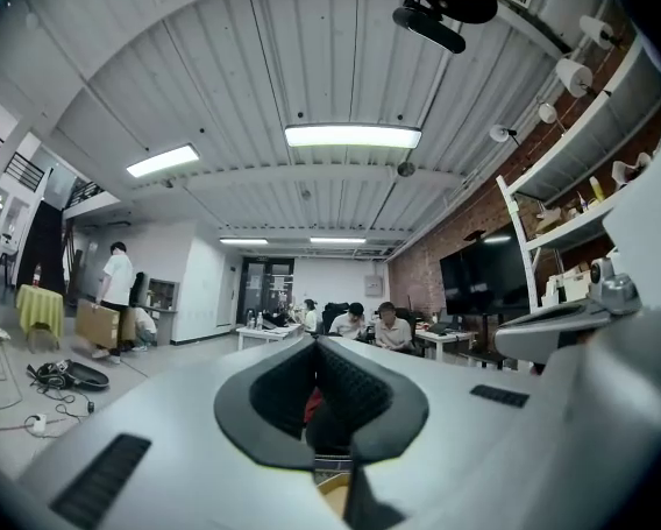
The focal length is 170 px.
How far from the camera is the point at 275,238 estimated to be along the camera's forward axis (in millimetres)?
4366

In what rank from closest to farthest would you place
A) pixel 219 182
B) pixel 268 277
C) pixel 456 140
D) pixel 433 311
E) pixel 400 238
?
pixel 456 140, pixel 219 182, pixel 433 311, pixel 400 238, pixel 268 277

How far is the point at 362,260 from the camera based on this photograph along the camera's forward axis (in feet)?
17.390

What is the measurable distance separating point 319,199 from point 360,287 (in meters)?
2.959

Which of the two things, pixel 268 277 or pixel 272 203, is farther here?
pixel 268 277

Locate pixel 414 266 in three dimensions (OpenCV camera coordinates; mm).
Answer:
(1927, 42, 3855)

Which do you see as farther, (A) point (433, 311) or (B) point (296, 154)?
(A) point (433, 311)

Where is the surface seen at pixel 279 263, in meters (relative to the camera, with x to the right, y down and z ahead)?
(-1.510, -0.026, 5.091)

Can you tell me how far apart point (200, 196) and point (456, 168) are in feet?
14.026

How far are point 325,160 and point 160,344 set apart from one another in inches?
168.78

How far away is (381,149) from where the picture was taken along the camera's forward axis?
6.194 ft

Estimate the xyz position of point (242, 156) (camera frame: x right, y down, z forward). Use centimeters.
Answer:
(-113.0, -141.5, 187.3)

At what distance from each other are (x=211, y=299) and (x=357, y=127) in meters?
4.751

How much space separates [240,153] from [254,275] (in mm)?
3875

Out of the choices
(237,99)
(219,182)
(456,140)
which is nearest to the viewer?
(237,99)

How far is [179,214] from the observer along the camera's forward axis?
10.237 ft

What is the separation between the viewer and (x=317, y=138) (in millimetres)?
1310

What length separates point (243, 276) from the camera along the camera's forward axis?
16.464 ft

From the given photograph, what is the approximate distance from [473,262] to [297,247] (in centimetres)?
390.9

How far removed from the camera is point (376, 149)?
6.207 feet

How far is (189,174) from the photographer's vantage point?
6.585ft

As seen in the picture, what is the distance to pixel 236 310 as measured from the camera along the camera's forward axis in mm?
4913

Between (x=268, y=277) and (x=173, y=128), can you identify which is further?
(x=268, y=277)
